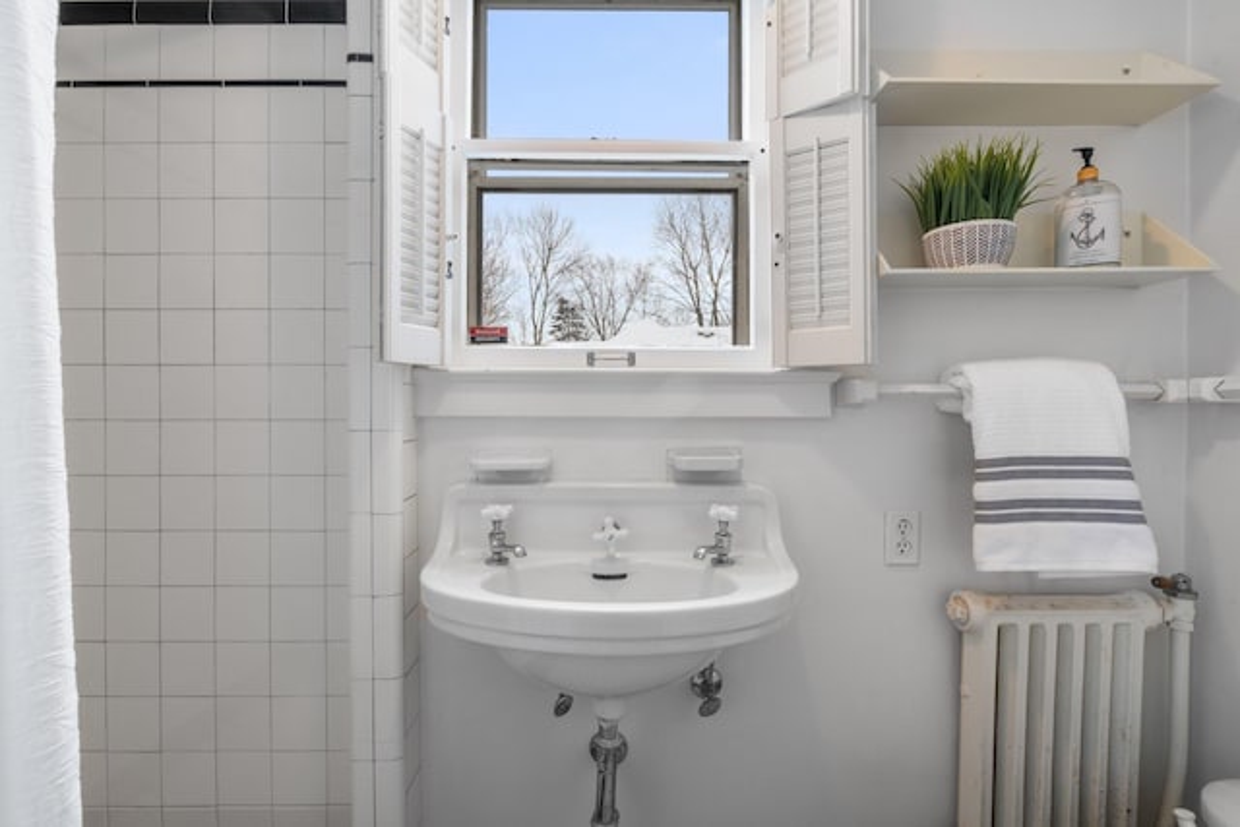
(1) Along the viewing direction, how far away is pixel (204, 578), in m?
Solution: 1.425 metres or so.
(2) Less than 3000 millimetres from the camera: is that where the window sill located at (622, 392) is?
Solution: yes
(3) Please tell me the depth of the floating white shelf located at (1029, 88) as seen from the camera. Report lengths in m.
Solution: 1.311 metres from the camera.
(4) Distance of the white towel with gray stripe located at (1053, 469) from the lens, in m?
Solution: The camera is 1.290 metres from the white towel with gray stripe located at (1053, 469).
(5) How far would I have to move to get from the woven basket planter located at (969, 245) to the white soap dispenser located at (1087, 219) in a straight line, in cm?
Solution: Just about 19.7 centimetres.
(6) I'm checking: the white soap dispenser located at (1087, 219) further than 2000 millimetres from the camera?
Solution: no
